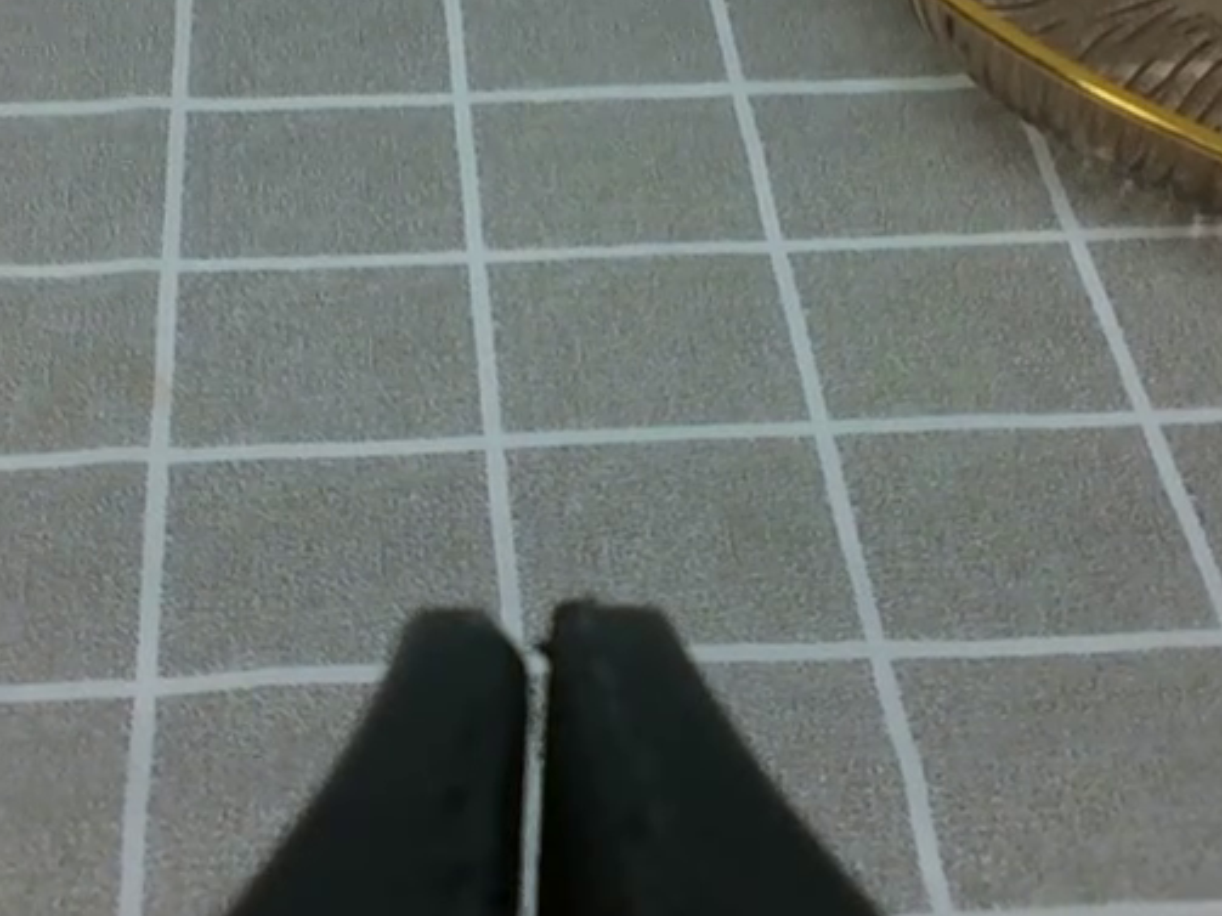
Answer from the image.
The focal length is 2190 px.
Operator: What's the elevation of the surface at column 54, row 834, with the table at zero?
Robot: Its height is 0.0 cm.
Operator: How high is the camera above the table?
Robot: It's 23.3 cm up.
